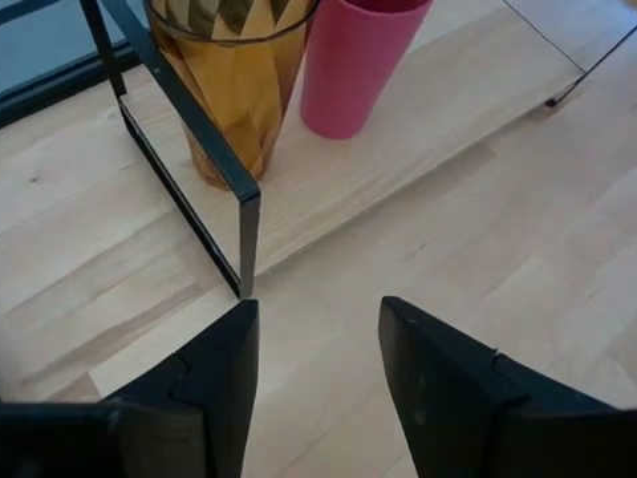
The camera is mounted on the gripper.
Looking through the wrist camera, do I go up or down to face the amber tumbler head-on? Answer: up
Looking through the wrist camera, do I go up or down to face the red cup head-on? Answer: up
How far left or right should I steer the arm to line up with the red cup (mm)? A rough figure will do. Answer: right: 45
If I wanted my jaws lined up with the amber tumbler, how far would I slide sideways (mm)? A rough figure will do. Answer: left: 29
How far ahead of the fingertips is the amber tumbler, measured along the gripper's pointing direction (mm)? A rough figure will do. Just the number. Answer: 114
tcp to the red cup along the approach axis, how far
[mm] A rough figure will do. Just the number. Answer: 183
